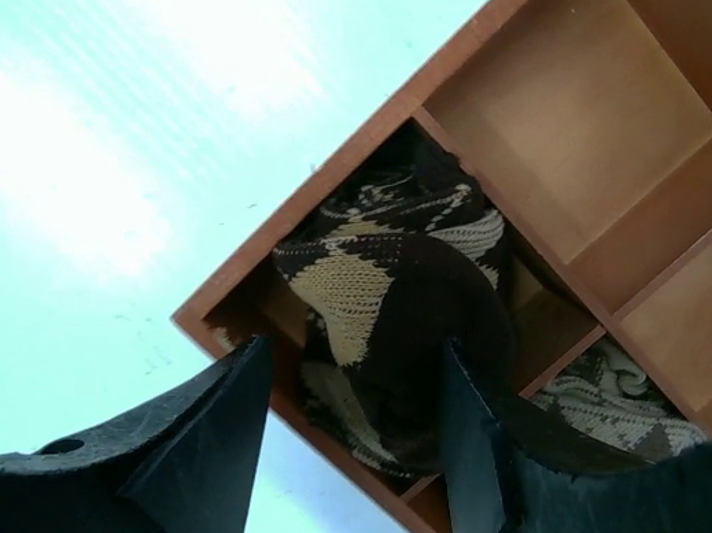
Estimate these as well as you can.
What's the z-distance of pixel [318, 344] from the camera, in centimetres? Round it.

The camera is 16 cm from pixel [318, 344].

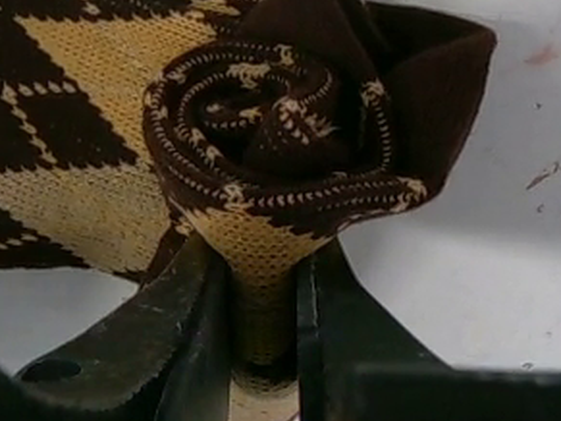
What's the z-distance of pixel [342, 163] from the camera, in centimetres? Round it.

The camera is 12 cm from pixel [342, 163].

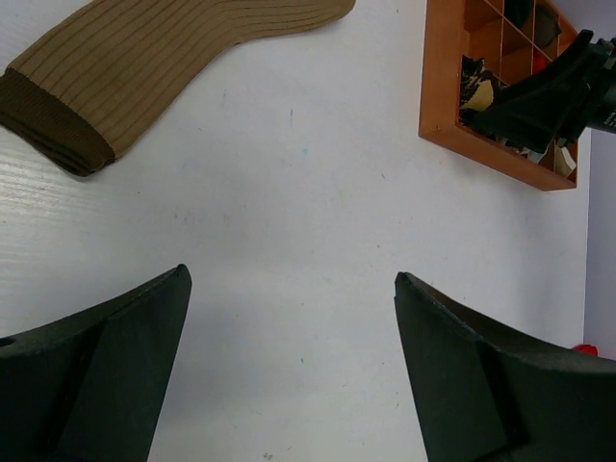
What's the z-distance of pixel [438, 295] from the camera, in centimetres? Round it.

The camera is 11 cm from pixel [438, 295].

